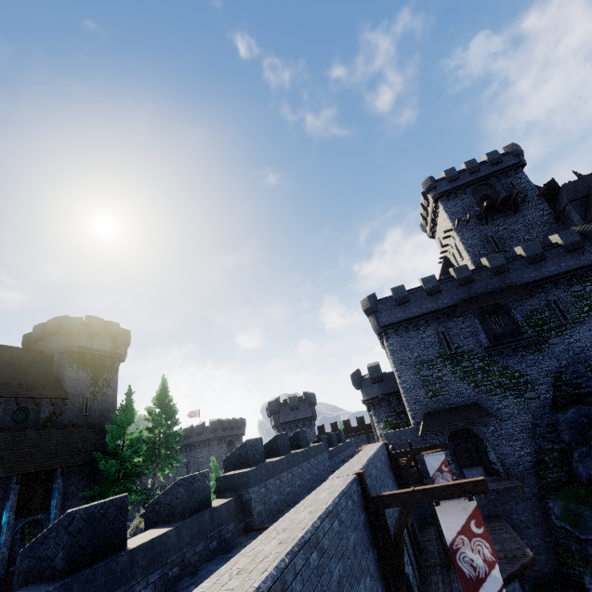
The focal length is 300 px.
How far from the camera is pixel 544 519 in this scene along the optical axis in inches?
844

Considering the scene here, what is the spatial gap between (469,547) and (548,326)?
965 inches

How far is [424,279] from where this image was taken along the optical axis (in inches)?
1154

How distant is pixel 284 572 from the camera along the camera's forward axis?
3830mm

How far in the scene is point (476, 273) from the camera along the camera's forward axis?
2828 cm

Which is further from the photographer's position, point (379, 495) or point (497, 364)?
point (497, 364)

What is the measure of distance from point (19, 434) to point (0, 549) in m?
7.34

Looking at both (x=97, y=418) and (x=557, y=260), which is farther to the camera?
(x=97, y=418)

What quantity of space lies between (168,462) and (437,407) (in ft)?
83.6

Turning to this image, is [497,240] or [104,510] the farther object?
[497,240]

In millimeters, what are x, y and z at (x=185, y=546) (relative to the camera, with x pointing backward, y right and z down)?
(-7272, -2698, 6132)

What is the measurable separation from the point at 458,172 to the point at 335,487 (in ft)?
138

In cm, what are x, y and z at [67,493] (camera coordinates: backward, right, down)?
(-2378, -1824, 1581)

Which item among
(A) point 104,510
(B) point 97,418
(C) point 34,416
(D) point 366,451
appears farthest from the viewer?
(B) point 97,418

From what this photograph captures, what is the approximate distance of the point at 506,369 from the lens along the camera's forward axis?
25.3m

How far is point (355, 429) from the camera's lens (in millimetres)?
42283

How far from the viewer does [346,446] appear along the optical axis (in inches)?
979

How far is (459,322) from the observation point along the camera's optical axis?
91.0 ft

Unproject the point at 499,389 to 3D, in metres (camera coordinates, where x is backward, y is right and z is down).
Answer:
(-24.98, 17.12, 7.91)

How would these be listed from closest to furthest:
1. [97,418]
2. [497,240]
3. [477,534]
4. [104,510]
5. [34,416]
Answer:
[104,510] → [477,534] → [34,416] → [97,418] → [497,240]

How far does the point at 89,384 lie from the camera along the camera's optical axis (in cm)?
3144

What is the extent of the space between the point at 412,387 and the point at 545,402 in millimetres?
9866

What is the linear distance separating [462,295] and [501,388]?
28.1 feet
